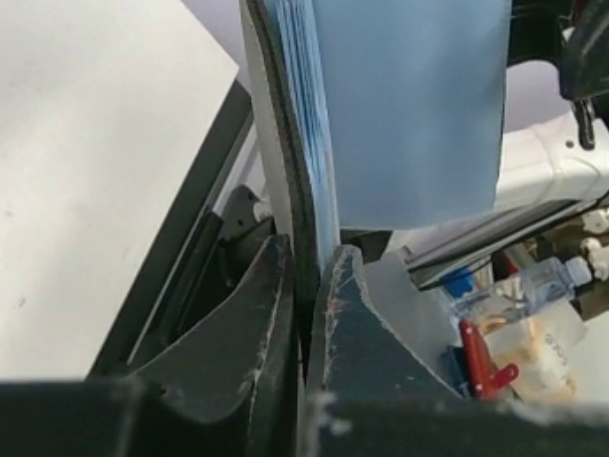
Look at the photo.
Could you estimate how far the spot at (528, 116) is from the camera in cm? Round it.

79

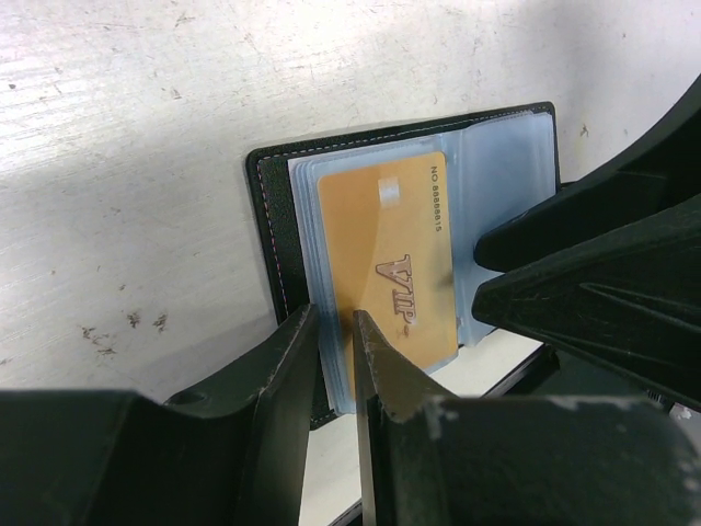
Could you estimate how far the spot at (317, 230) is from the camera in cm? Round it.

14

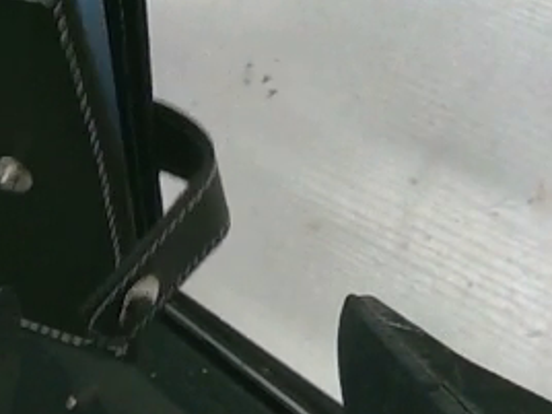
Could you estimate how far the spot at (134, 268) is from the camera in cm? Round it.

18

